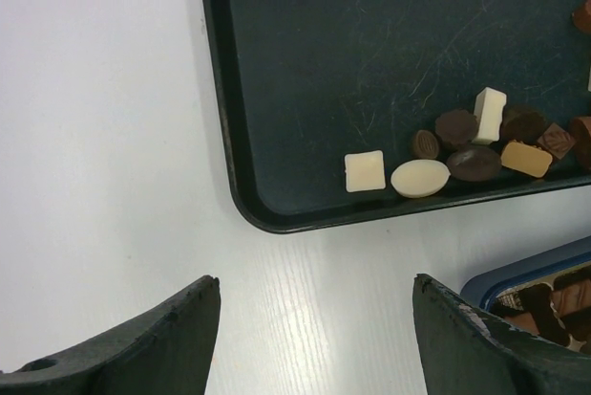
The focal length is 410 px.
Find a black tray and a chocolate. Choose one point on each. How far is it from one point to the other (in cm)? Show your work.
Black tray: pixel (343, 72), depth ≈ 31.4 cm
Chocolate: pixel (475, 163), depth ≈ 28.5 cm
Gap in the image plane ≈ 11.7 cm
Depth gap = 31.4 − 28.5 = 2.9 cm
Distance = √(gap in the image plane² + depth gap²) = √(11.7² + 2.9²) = 12.1 cm
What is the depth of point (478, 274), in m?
0.30
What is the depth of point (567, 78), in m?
0.30
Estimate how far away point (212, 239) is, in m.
0.32
